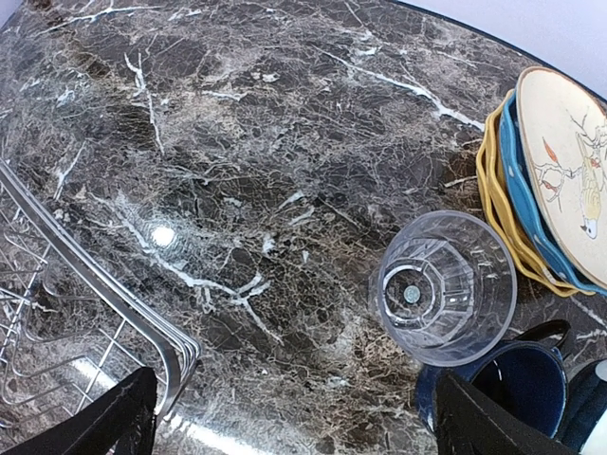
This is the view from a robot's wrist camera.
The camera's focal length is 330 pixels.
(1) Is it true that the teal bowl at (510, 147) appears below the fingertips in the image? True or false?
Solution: false
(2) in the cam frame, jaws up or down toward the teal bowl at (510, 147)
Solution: up
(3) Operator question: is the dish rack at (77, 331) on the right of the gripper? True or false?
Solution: false
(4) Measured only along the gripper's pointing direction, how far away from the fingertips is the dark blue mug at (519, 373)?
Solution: 5 centimetres
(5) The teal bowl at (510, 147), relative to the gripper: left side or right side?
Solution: right
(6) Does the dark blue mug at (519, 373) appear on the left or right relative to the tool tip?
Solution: right
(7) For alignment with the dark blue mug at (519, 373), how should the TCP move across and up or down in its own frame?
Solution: right by 15 centimetres; down by 8 centimetres
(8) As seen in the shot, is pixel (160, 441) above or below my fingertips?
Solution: below
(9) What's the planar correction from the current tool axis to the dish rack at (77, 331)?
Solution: left by 20 centimetres; down by 10 centimetres
